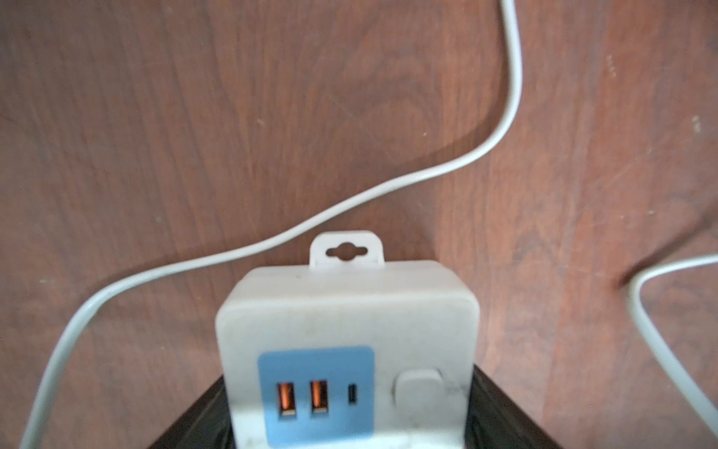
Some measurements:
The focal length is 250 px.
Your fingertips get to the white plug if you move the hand 0.2 centimetres to the left, 3.3 centimetres up and 1.6 centimetres back.
